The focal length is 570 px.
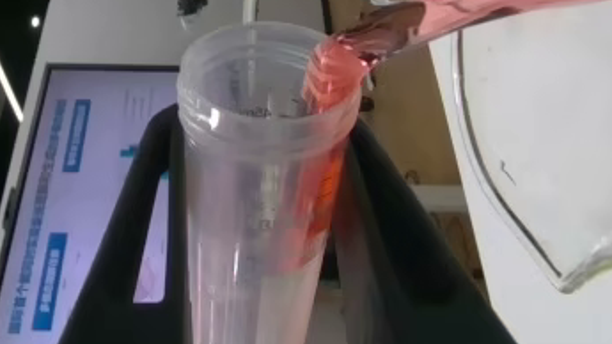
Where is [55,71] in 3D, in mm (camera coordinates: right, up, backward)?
(-1526, 613, -3288)

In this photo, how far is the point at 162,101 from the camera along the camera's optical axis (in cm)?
331.1

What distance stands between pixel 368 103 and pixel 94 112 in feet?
5.164

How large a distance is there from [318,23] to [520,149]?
13.900 ft

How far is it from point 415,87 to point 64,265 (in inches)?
74.18

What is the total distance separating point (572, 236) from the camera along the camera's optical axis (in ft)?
0.886

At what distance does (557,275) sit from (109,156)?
3.048 meters

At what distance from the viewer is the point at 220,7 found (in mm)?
4027

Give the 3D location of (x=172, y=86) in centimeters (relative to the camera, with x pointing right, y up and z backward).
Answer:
(-80.6, 52.1, -337.2)

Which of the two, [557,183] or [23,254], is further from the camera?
[23,254]

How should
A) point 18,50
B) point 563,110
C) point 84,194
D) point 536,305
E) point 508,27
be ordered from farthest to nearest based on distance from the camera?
point 18,50 → point 84,194 → point 508,27 → point 536,305 → point 563,110

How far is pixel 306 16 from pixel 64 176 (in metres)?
2.303

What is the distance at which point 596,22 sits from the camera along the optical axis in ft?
0.833

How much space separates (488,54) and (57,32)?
13.147 feet

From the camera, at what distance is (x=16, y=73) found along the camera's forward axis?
584.0 centimetres

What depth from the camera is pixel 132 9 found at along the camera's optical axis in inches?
155.98

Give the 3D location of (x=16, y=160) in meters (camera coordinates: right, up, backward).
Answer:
(-1.602, 0.061, -2.966)

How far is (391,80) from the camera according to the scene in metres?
2.924

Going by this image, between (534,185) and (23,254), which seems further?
(23,254)

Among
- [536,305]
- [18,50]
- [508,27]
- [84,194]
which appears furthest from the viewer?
[18,50]

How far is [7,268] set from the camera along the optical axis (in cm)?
269.7

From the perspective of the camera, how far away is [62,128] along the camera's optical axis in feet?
10.200
